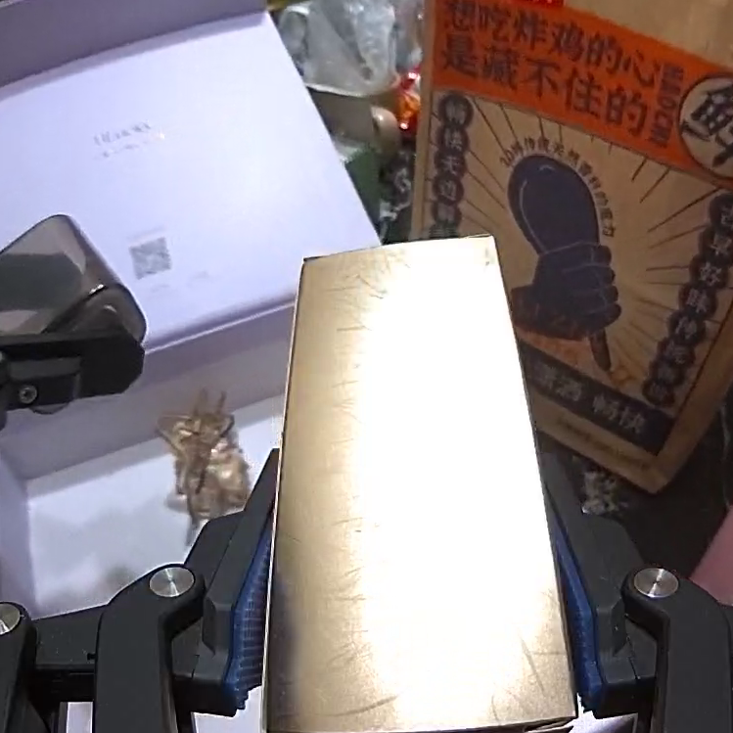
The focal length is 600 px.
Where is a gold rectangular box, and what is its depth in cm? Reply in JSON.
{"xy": [418, 633], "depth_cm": 7.8}
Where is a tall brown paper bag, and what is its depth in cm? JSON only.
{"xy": [635, 90], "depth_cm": 17.8}
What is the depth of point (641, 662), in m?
0.065
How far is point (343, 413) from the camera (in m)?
0.105
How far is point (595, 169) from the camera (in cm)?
20.7
